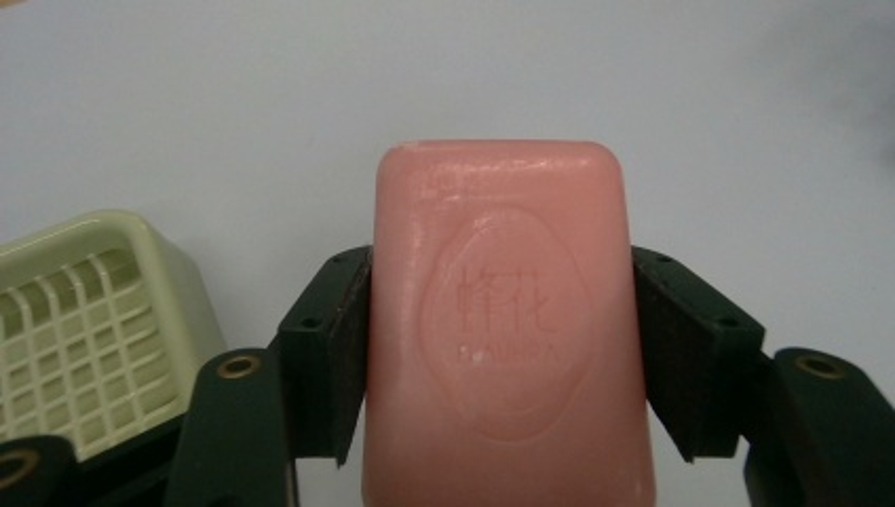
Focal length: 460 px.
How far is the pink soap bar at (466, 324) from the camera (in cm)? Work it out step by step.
Real span ≈ 4.8 cm
Edges: (372, 324), (636, 324)
Apparent span = 636 − 372 = 264 px
Depth = focal length × real span / apparent span = 460 × 4.8 / 264 = 8.4 cm
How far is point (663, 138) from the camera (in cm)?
22.2
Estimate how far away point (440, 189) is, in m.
0.085
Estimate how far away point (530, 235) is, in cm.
8.4
